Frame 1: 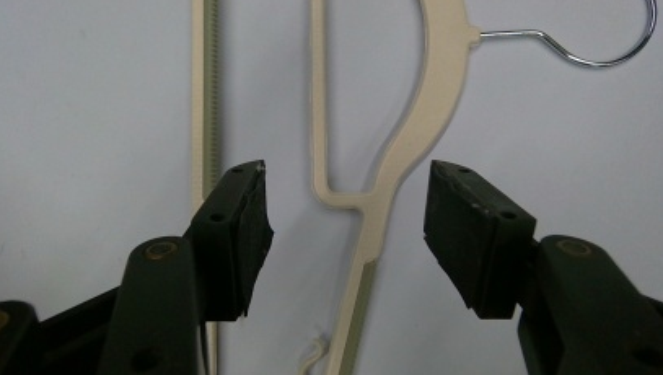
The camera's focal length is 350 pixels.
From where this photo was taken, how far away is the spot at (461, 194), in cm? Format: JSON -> {"value_cm": 9}
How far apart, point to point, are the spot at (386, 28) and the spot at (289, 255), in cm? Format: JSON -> {"value_cm": 12}
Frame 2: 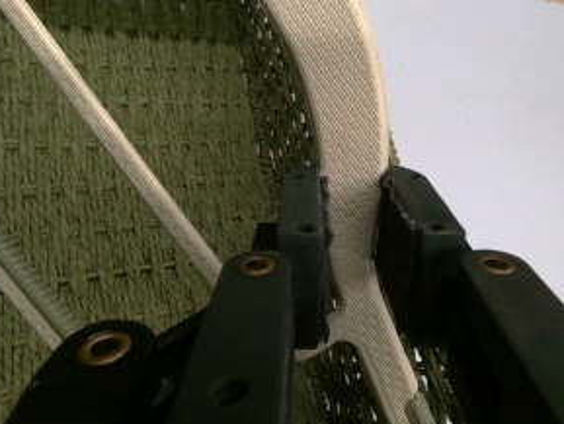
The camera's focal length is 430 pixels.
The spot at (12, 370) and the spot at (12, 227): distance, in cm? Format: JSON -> {"value_cm": 6}
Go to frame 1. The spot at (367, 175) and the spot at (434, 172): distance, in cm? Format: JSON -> {"value_cm": 6}
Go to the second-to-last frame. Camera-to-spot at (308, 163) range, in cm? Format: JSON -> {"value_cm": 17}
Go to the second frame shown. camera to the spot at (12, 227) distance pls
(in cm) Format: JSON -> {"value_cm": 22}
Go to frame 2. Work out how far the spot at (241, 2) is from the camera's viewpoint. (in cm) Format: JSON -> {"value_cm": 30}
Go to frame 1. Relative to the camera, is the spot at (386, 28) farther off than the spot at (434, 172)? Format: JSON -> {"value": true}
